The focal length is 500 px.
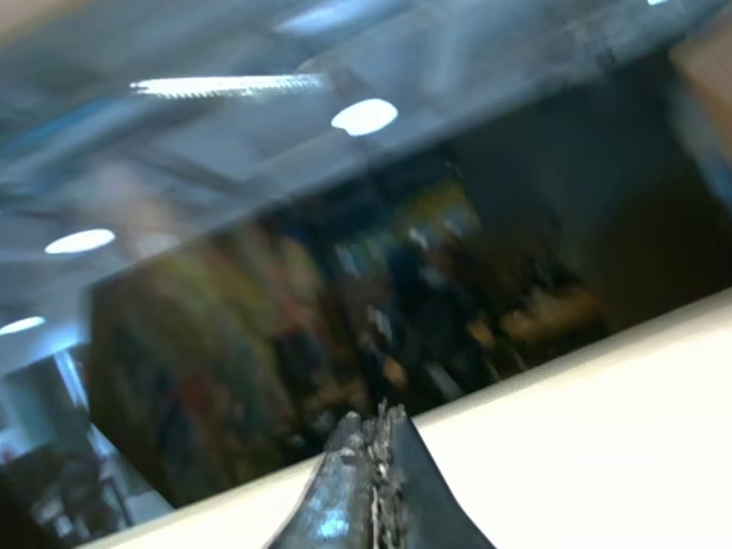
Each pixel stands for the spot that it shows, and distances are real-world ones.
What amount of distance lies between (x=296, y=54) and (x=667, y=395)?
55.64 inches

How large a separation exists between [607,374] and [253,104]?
132.8 centimetres

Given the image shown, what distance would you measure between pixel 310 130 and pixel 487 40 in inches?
24.73

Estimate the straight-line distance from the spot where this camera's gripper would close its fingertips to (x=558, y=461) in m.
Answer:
0.794

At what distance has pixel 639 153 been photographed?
963mm

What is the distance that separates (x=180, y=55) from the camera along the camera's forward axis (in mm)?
1456

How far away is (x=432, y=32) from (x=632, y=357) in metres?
1.228

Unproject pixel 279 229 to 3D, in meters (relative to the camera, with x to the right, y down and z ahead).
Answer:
(-0.299, -0.156, 1.722)

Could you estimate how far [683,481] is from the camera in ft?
2.519

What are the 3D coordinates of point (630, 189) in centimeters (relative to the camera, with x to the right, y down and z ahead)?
(52.1, -16.7, 97.1)

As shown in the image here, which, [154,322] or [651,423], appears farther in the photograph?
[154,322]

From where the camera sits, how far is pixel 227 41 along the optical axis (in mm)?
1455

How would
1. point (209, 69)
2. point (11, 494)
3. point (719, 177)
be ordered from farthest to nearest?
point (209, 69) → point (11, 494) → point (719, 177)

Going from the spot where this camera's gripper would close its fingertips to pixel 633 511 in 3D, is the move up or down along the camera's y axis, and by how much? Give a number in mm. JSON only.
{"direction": "down", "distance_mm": 338}

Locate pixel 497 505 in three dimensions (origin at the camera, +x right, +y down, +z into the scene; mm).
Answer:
(210, 368, 787)

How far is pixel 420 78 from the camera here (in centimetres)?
158.5

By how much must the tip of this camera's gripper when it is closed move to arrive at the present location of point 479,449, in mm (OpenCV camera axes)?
(182, 243, 692)

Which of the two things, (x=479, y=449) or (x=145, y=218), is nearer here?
(x=479, y=449)

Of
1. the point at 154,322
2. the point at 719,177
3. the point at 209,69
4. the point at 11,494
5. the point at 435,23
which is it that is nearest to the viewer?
the point at 719,177

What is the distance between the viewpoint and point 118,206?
1.652 meters

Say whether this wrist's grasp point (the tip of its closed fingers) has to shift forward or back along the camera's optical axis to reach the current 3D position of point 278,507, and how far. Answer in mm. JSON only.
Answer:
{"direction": "forward", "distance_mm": 712}

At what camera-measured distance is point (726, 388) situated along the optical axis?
0.762 m

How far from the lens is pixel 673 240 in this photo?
2.901 feet

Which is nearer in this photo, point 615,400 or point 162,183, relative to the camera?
point 615,400

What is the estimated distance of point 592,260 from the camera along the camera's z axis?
1.035 metres

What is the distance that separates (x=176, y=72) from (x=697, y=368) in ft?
4.891

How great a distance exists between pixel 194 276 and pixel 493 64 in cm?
122.1
